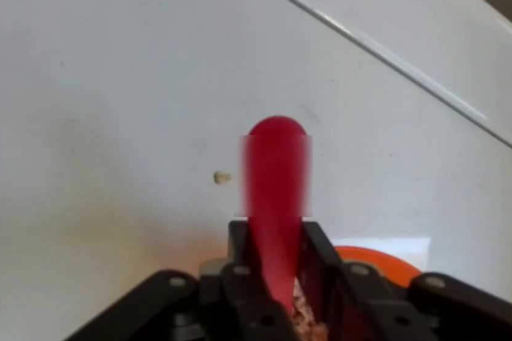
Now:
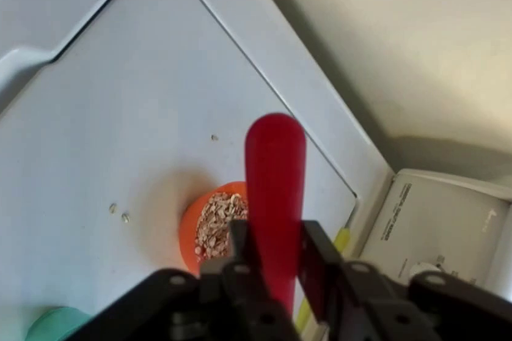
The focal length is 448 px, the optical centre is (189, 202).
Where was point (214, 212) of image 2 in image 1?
out of view
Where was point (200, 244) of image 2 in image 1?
out of view
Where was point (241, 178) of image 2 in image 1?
hidden
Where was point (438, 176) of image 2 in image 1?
out of view
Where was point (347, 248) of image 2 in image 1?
out of view
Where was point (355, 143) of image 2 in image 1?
out of view
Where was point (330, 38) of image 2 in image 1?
out of view
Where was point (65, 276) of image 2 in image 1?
out of view
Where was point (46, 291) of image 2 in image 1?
out of view
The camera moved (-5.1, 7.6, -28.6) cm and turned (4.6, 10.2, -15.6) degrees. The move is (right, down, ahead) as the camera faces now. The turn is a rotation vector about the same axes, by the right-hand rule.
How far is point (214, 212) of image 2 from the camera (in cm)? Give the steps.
In image 1: out of view, so can't triangulate
Estimated depth ≈ 47.2 cm
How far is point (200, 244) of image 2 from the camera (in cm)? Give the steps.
In image 1: out of view, so can't triangulate
Estimated depth ≈ 46.1 cm
